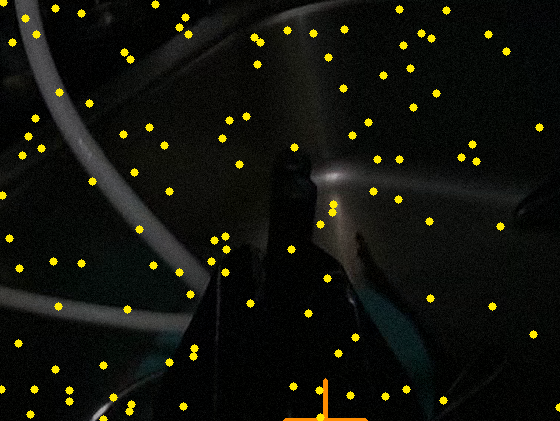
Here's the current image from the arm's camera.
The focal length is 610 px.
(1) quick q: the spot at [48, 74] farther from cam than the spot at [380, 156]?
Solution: Nope
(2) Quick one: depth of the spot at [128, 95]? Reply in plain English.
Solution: 0.458 m or so.
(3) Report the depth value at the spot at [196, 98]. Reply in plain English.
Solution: The depth is 0.499 m.
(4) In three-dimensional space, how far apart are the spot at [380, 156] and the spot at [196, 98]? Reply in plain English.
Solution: Close to 0.201 m.
